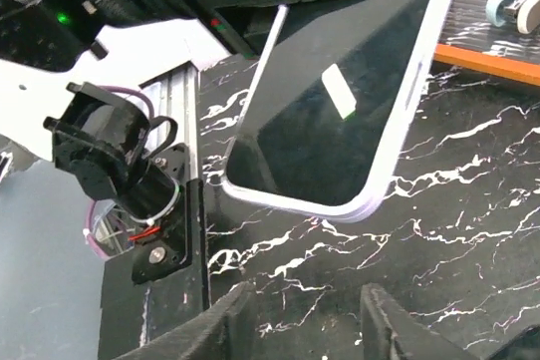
The phone at (345, 62): how far in front of the fingers, along the direction the hand points, in m? Answer: 0.078 m
What's the lateral misalignment of the phone at (345, 62) relative to the jaws, in m? Answer: Right: 0.015 m
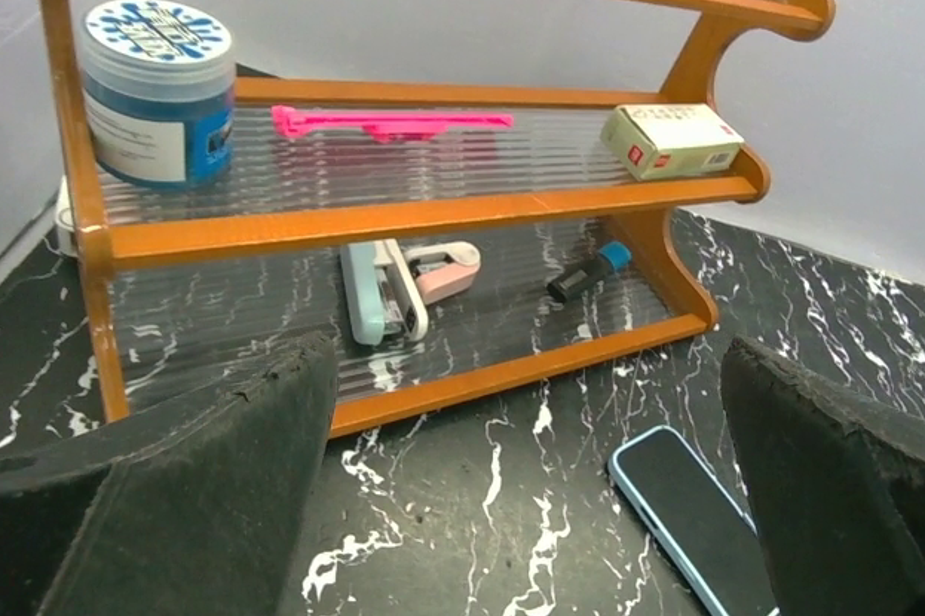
The black phone at (691, 514): how far in front of the fingers, along the direction the hand points, in m? Answer: 0.082 m
What's the lateral misalignment of the black phone at (691, 514) relative to the jaws, in m? Answer: Right: 0.115 m
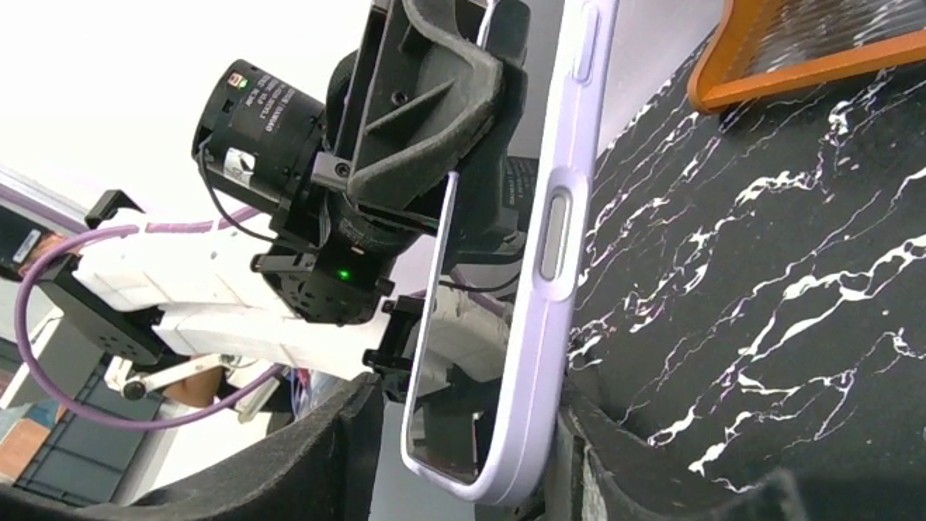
What's the lateral misalignment of the phone at (491, 339) relative to the jaws, in m? Answer: Right: 0.008 m
